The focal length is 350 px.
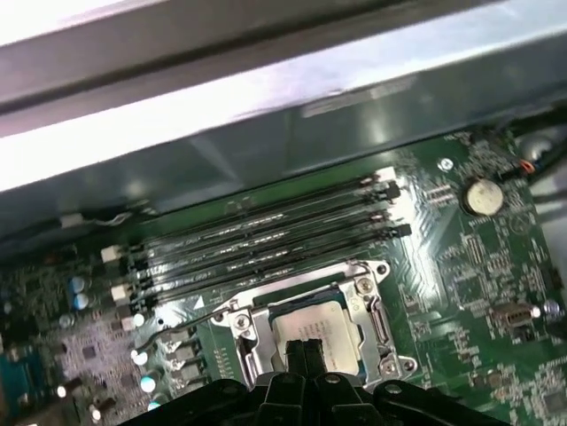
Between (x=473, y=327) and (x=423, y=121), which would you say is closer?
(x=423, y=121)

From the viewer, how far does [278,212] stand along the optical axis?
196mm

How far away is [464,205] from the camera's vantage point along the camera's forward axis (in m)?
0.198

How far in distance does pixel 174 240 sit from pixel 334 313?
96 mm

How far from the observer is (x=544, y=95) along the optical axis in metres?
0.176

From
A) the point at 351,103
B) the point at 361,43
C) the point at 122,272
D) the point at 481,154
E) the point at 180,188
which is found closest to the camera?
the point at 361,43

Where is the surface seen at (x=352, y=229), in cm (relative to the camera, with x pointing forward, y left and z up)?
(19.6, -3.9, -0.6)

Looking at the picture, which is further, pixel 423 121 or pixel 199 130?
pixel 423 121

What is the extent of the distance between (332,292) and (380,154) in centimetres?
8.2

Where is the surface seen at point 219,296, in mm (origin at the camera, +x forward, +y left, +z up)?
(196, 35, -44)

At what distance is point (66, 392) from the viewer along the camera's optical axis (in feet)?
0.603

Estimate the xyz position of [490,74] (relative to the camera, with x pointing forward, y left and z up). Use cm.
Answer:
(10.9, -6.5, 4.5)

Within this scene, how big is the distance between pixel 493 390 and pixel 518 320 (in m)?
0.045

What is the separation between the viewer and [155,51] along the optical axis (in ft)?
0.154

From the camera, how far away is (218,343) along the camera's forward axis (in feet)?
0.643

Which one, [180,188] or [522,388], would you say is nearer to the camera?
[180,188]

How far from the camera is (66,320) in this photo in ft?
0.637

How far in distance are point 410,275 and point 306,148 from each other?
0.106 metres

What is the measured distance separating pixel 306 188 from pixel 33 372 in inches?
7.12

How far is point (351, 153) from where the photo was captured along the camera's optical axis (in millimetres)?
185

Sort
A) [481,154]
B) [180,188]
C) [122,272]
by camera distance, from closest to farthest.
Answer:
[180,188] → [122,272] → [481,154]

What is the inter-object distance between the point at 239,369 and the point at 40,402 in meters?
0.109

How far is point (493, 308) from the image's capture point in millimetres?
198
